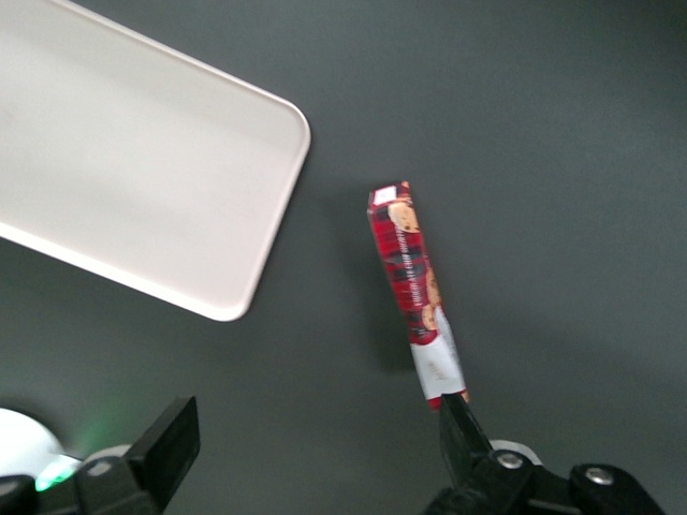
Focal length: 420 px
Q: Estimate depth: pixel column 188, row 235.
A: Maybe 47.8 centimeters.
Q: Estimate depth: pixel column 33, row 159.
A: Maybe 45.9 centimeters.
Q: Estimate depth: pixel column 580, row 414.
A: Maybe 53.1 centimeters.
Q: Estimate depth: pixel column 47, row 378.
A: Maybe 54.0 centimeters.
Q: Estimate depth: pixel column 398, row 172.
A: Maybe 45.1 centimeters.
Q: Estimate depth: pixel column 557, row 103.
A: Maybe 42.1 centimeters.
